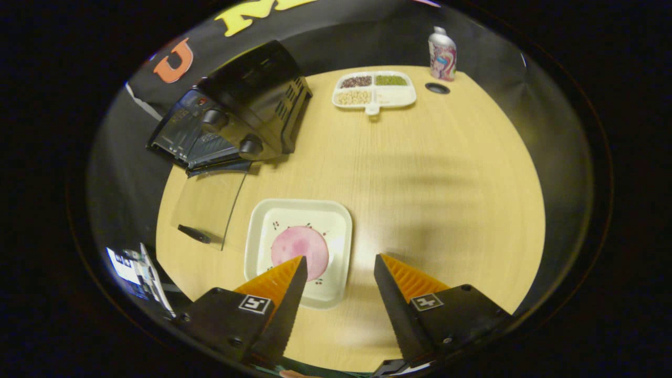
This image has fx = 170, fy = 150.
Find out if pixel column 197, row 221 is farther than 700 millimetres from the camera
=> No
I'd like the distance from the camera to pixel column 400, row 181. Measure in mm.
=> 200 millimetres
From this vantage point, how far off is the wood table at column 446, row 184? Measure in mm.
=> 180 millimetres
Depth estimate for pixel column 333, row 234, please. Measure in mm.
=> 199 millimetres
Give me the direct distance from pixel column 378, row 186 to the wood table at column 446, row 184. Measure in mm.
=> 89 millimetres
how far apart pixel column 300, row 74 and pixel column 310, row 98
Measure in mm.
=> 74 millimetres
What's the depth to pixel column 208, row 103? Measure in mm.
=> 116 millimetres
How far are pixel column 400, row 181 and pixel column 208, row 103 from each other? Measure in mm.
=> 250 millimetres
